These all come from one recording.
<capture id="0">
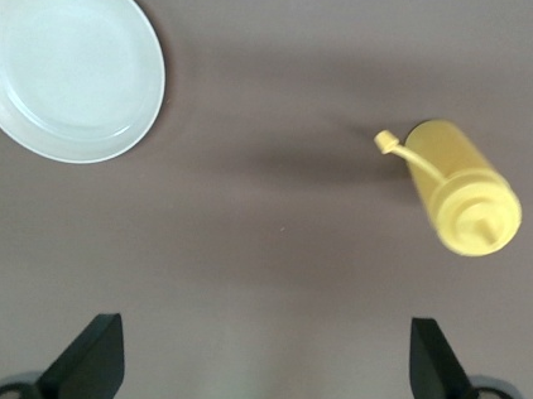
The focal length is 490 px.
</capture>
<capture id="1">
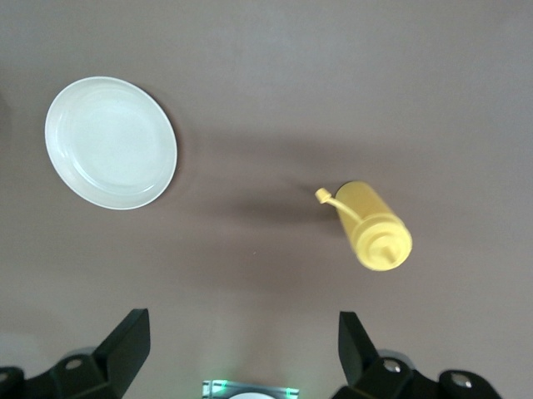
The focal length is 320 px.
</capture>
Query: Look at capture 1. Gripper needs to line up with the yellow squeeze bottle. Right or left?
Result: right
